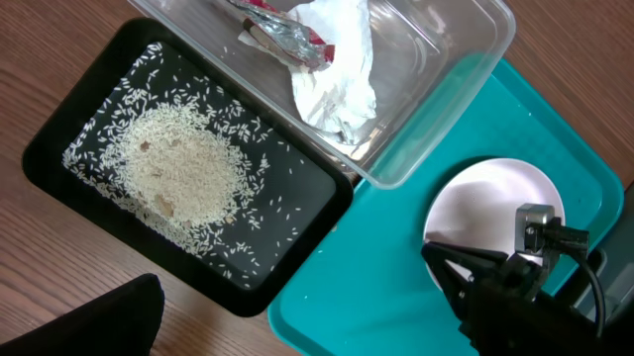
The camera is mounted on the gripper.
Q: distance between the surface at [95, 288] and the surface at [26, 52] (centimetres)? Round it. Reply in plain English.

Measured in 3D, the distance from the surface at [95, 288] to the surface at [26, 52] is 25 centimetres.

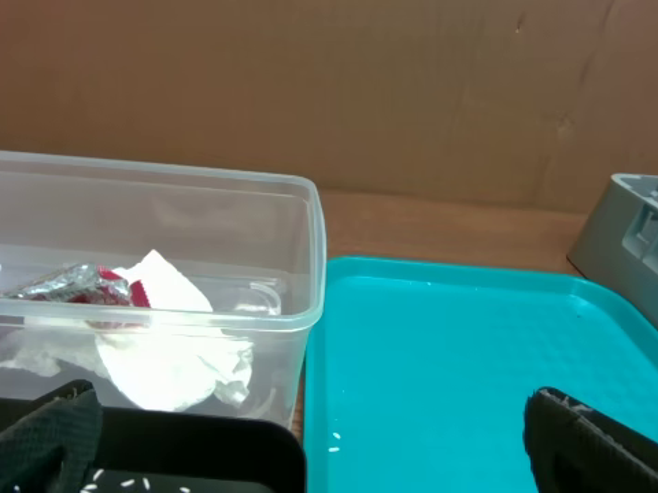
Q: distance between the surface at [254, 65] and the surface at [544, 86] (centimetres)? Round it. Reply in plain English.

Measured in 3D, the distance from the surface at [254, 65] to the surface at [544, 86] is 36 centimetres.

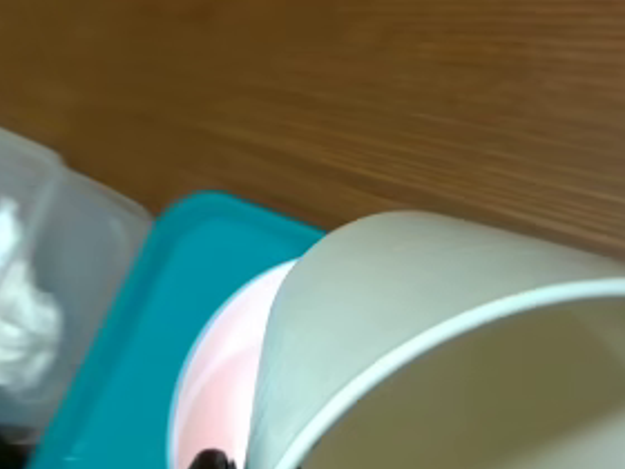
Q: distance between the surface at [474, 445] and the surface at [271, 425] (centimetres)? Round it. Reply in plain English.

Measured in 3D, the distance from the surface at [474, 445] to the surface at [271, 425] is 7 centimetres.

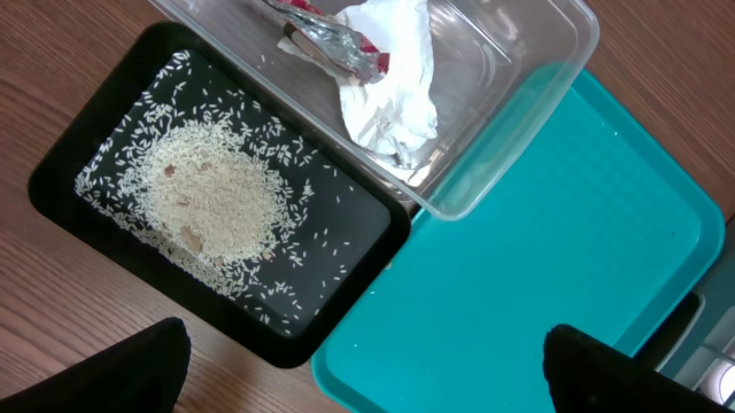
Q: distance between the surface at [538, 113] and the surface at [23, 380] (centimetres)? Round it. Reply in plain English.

Measured in 3D, the distance from the surface at [538, 113] to the surface at [23, 380] is 51 centimetres.

